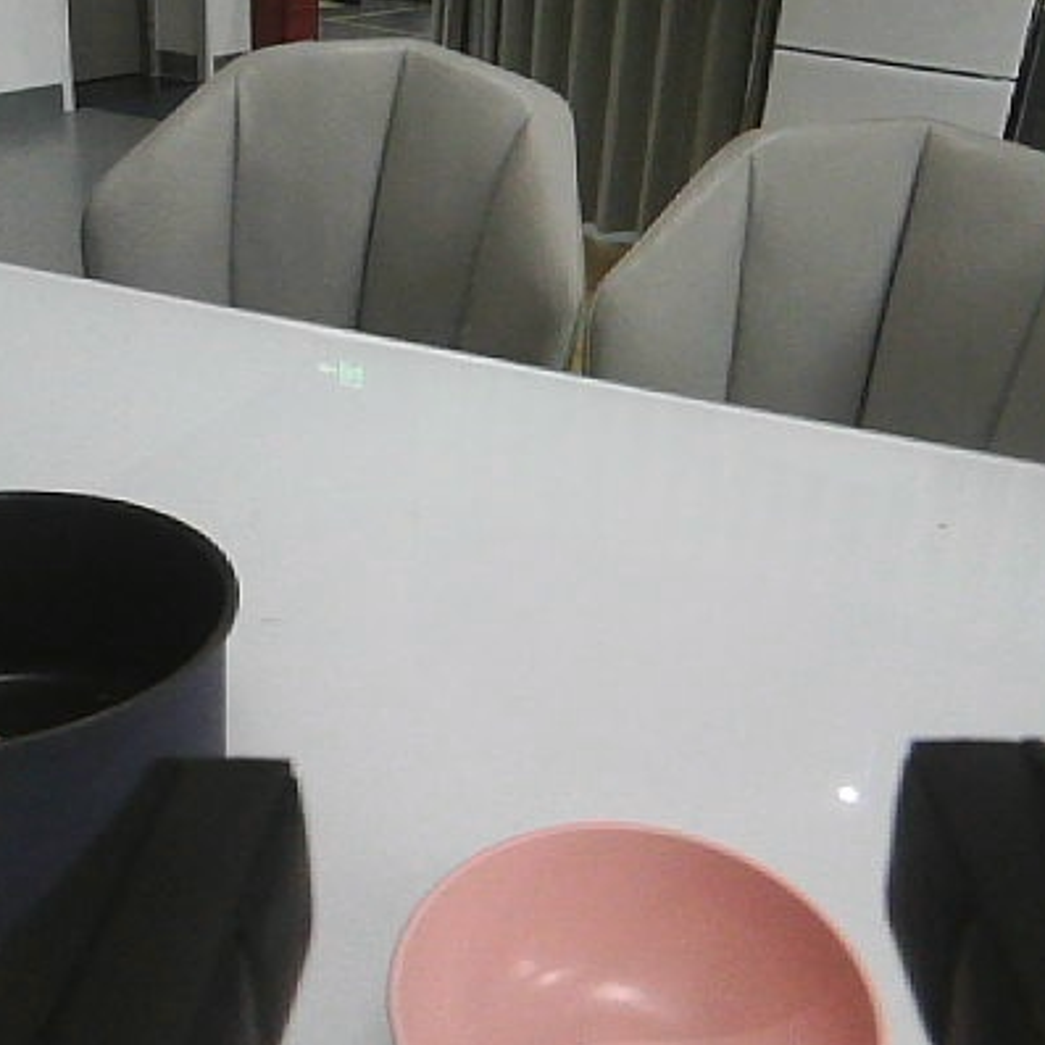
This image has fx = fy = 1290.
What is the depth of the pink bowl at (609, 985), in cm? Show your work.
Real size ≈ 14.1 cm
Edge pixels: (390, 987), (869, 987)
Size in pixels = 869 − 390 = 479 px
Distance = focal length × real size ÷ size in pixels = 1290 × 14.1 ÷ 479 = 38.0 cm
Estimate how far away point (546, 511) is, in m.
0.741
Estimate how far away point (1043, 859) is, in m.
0.094
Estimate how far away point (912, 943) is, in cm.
10.4
